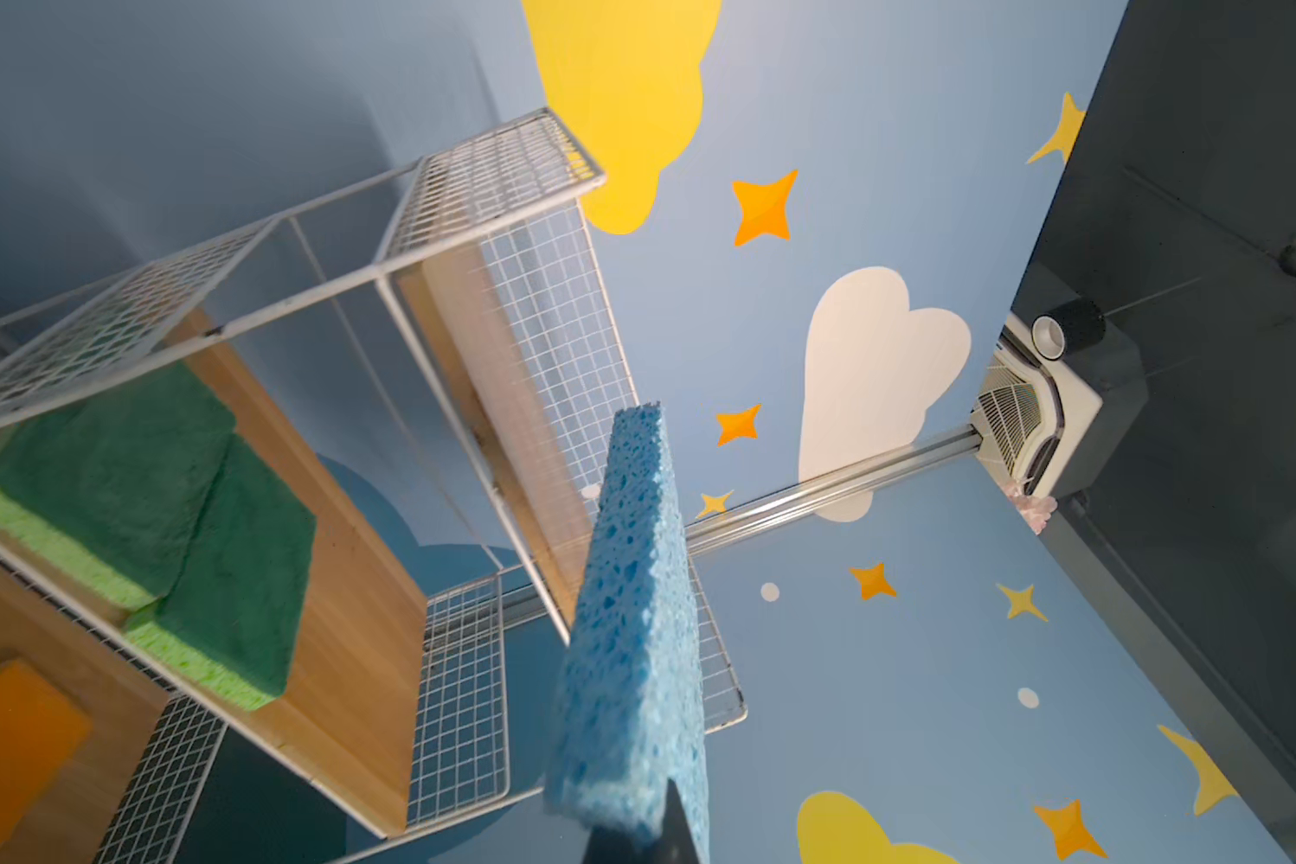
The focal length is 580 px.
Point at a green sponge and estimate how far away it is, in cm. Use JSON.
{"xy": [223, 629], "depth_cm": 25.8}
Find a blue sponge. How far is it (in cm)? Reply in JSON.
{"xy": [626, 694], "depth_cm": 8.1}
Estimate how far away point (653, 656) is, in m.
0.086
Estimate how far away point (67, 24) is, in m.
0.309
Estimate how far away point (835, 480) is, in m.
0.822
